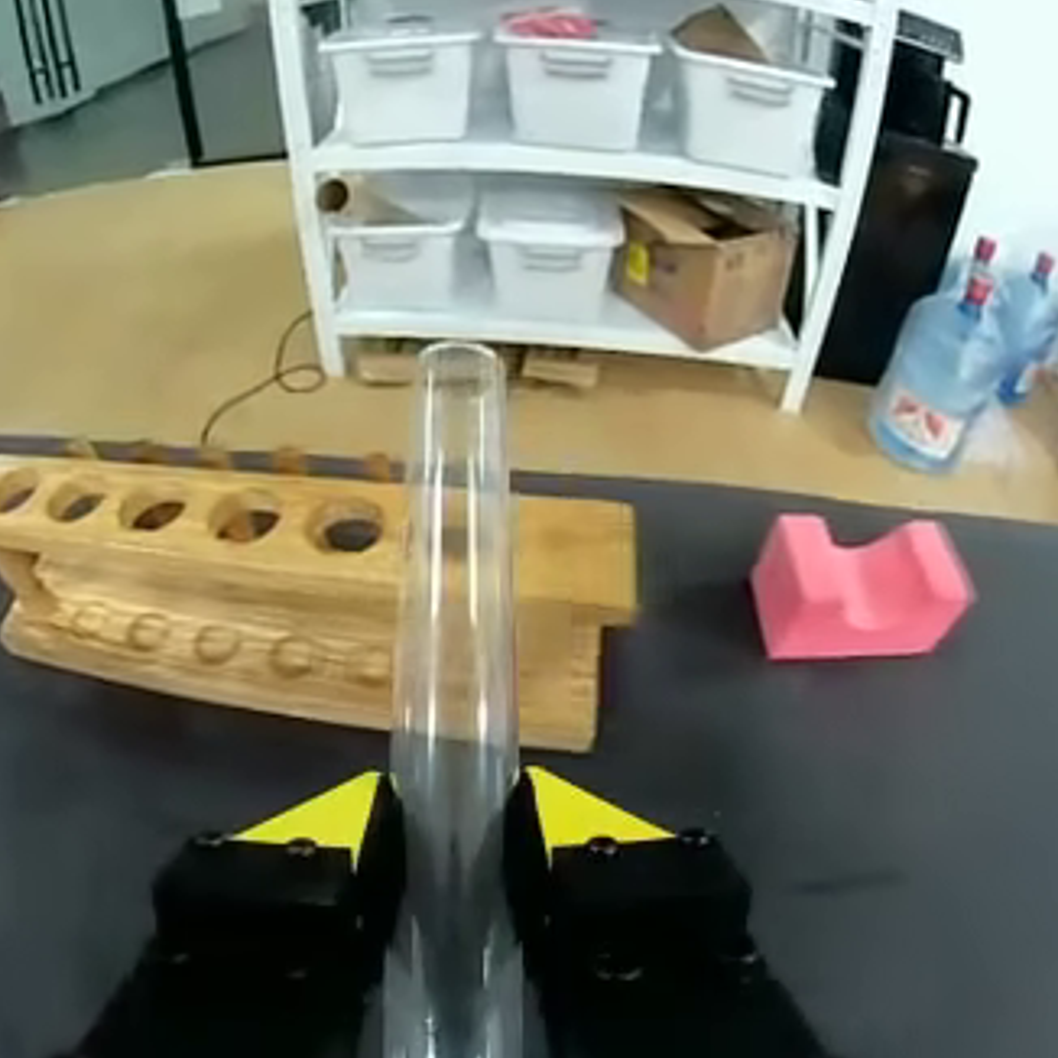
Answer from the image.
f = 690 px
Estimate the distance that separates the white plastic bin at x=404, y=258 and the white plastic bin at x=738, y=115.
That's roughly 29.8 inches.

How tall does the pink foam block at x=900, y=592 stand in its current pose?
Its top is 1.6 inches up.

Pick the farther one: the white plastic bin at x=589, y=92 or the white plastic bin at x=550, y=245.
The white plastic bin at x=550, y=245, I'd say.

